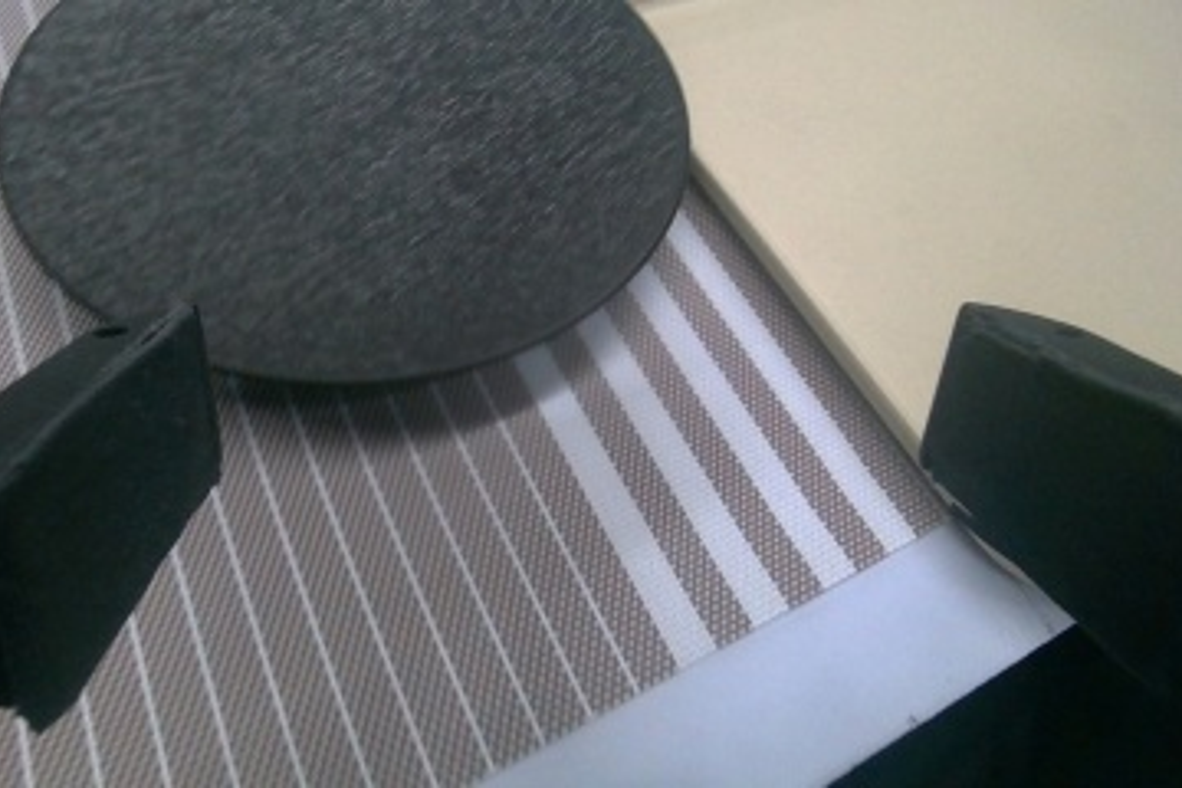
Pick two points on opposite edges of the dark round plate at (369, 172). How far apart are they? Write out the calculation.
Real size ~ 19.4 cm
Edges: (4, 192), (681, 192)
Apparent size = 681 - 4 = 677 px
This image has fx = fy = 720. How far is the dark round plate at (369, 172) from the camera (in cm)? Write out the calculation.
Distance from the camera = focal length * real size / apparent size = 720 * 19.4 / 677 = 20.6 cm
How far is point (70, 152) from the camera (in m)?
0.210
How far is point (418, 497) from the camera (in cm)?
18.9
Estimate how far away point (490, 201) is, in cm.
22.4
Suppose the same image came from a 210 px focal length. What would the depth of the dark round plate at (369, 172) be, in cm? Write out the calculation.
Distance from the camera = focal length * real size / apparent size = 210 * 19.4 / 677 = 6.0 cm
